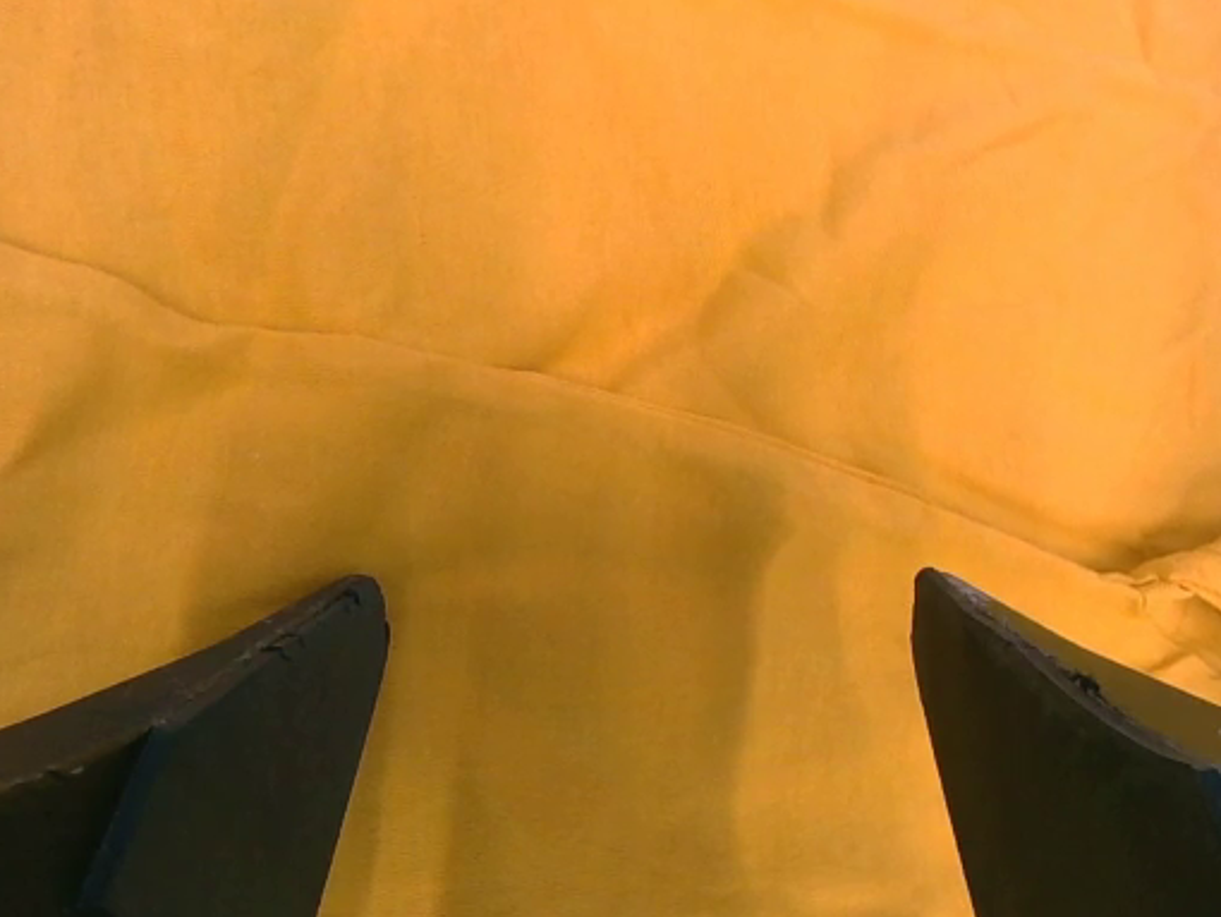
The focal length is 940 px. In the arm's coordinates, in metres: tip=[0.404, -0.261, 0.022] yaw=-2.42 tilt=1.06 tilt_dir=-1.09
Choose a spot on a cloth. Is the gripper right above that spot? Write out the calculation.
Cloth: at (630, 278)
Spot straight below the gripper: (621, 599)
Offset right in the image ≈ 0.002 m
Offset up in the image ≈ 0.055 m
Image right, in the arm's axes = (cos(yaw), sin(yaw)) = (cos(-2.42), sin(-2.42)) = (-0.751, -0.661)
Image up, in the arm's axes = (-sin(yaw), cos(yaw)) = (0.661, -0.751)
Move = offset right · image right + offset up · image up = 0.002 · (-0.751, -0.661) + 0.055 · (0.661, -0.751) = (0.035, -0.043) m
Target = tip + move = (0.404, -0.261) + (0.035, -0.043) = (0.439, -0.304) m
Length of the move = √(0.035² + (-0.043)²) = 0.055 m
Lined up (within 0.02 m)? 0.055 ≥ 0.02, so no
